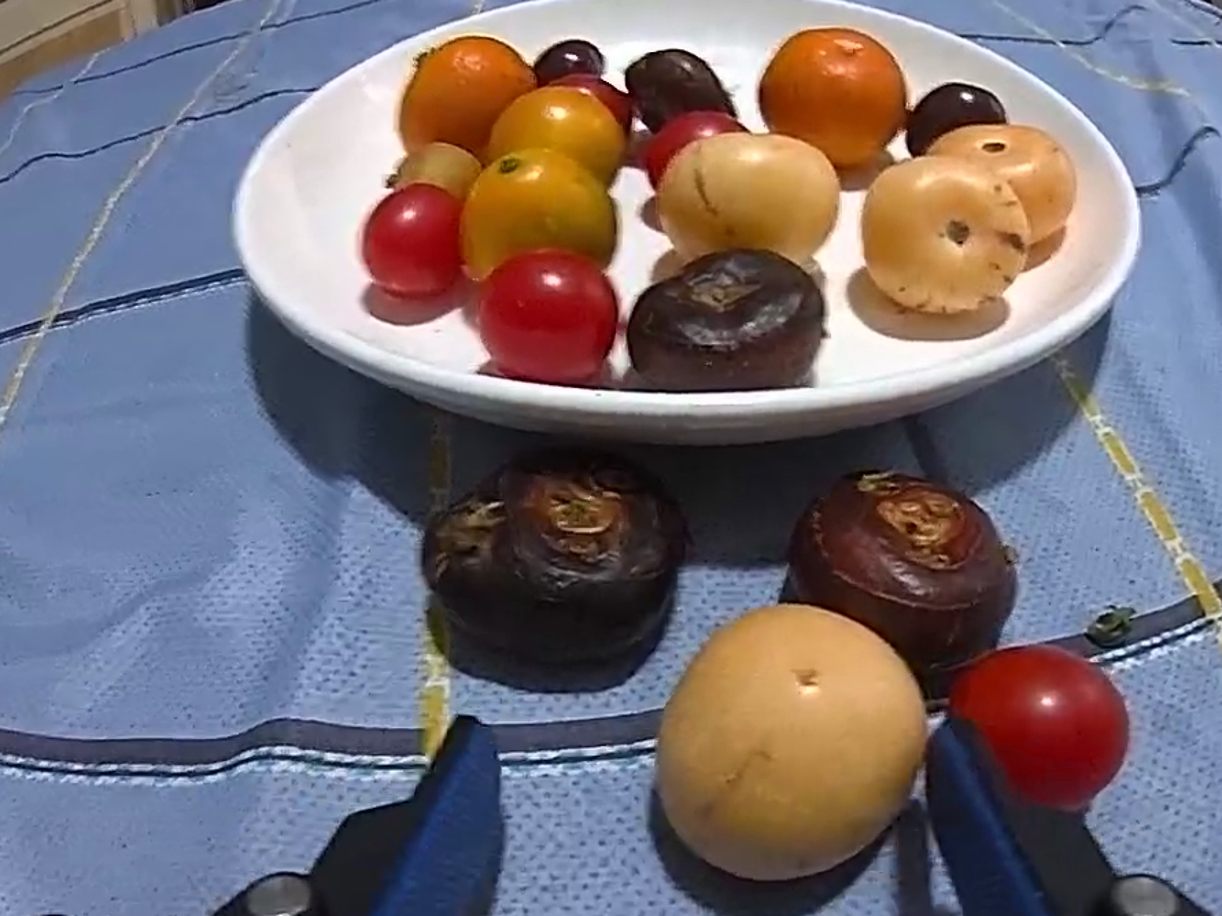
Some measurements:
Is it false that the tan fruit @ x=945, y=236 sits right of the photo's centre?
no
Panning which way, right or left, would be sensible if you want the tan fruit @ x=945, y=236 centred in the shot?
right
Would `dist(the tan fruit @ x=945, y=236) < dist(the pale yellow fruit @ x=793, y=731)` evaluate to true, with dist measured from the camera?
no
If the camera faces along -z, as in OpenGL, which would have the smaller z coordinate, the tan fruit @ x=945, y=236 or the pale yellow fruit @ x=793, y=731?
the tan fruit
